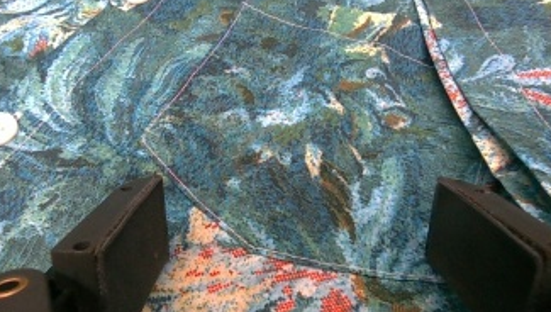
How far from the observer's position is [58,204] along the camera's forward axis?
10.8cm

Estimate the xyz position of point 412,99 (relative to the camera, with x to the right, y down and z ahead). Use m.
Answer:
(0.049, -0.020, 0.133)

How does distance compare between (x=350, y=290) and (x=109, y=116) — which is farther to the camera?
(x=109, y=116)

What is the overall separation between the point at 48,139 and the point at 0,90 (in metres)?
0.032

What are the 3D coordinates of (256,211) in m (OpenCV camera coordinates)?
(-0.006, 0.016, 0.109)

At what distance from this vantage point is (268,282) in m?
0.099

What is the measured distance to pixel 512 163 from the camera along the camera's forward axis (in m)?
0.115

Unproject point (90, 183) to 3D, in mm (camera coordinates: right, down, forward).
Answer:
(-57, 9, 112)

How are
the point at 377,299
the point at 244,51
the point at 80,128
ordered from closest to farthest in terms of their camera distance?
the point at 377,299
the point at 80,128
the point at 244,51

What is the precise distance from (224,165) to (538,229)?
0.082m

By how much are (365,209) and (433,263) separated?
27 mm

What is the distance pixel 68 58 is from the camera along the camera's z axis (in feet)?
0.455

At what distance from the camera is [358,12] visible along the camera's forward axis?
6.16 inches

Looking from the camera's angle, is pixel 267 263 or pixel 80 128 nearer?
pixel 267 263

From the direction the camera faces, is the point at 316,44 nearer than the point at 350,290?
No

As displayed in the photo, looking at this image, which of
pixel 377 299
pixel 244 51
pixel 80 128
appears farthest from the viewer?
pixel 244 51

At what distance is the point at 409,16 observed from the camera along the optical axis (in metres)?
0.155

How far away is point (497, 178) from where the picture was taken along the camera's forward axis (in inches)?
4.47

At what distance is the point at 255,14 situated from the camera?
6.11 inches

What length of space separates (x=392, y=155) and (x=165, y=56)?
0.091 metres

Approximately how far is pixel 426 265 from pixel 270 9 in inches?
4.60

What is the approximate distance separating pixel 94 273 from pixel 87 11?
5.24 inches

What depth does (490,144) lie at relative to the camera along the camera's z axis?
4.68 inches
